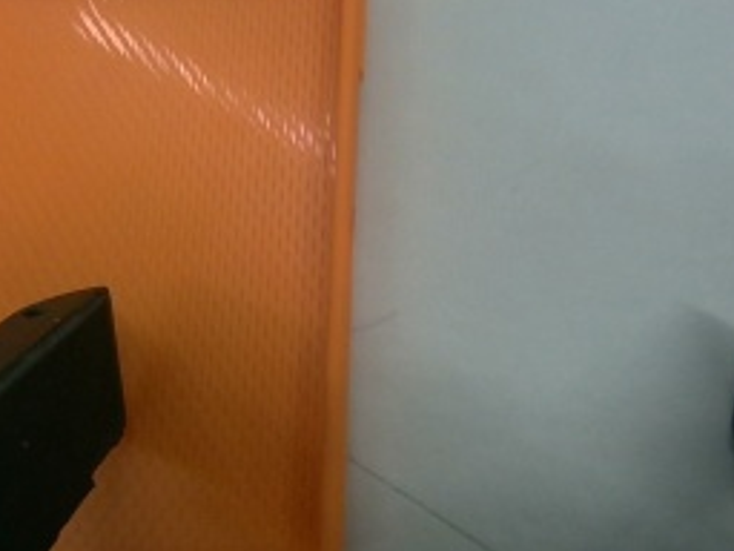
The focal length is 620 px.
Prompt: How far off is the surface at [161, 500] from whoever took this picture, in m? Roughly is fine.
Response: Approximately 0.10 m

Prompt: So how far is the surface at [483, 345] from the surface at [199, 282], in m? Roughly is fine.
Response: Approximately 0.05 m

Prompt: Check whether the distance from the camera to the surface at [483, 345] is below 0.05 m. Return a boolean.
Response: False

Prompt: Say the depth of the surface at [199, 282]. I need it in m. Roughly is fine.
Response: Approximately 0.10 m

Prompt: Estimate the distance between the camera and the surface at [528, 33]. I need it in m. Roughly is fine.
Response: Approximately 0.11 m

Prompt: Let me check the distance from the surface at [161, 500] to the surface at [164, 107]. I need it in m. Roughly is fine.
Response: Approximately 0.07 m

